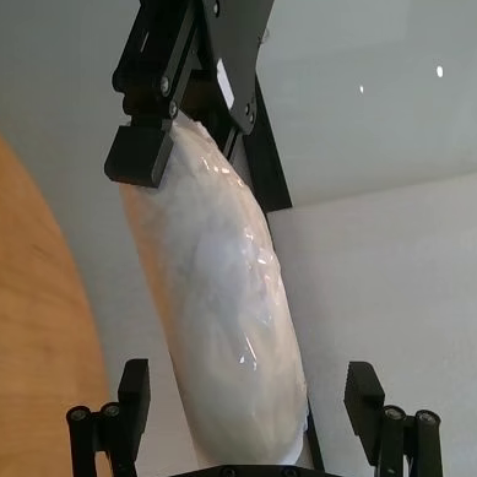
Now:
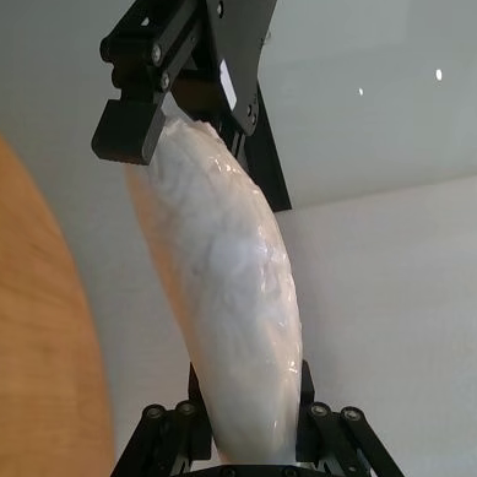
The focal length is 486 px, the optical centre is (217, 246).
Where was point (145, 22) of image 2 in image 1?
moved
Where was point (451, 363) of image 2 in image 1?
[452, 361]
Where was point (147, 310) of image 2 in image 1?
[148, 309]
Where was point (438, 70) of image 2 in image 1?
[438, 67]
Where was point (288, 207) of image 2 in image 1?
[289, 206]
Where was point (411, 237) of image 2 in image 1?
[411, 234]
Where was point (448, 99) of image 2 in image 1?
[448, 97]
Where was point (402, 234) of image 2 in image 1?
[403, 232]
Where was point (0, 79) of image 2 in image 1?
[0, 78]
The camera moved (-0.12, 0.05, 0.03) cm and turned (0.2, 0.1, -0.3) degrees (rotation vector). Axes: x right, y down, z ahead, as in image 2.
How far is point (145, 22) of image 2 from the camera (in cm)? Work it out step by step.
Same point in image 1: it moved, so can't triangulate
Estimated depth ≈ 15.9 cm
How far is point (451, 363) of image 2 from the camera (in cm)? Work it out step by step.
Same point in image 1: (452, 361)
Lens distortion: small
Without the rotation = (452, 361) rotated by (-0.2, -0.1, 0.3) degrees = (451, 364)
Shift in y = 364 - 363 = 1 px, too small to triangulate
Estimated depth ≈ 59.7 cm
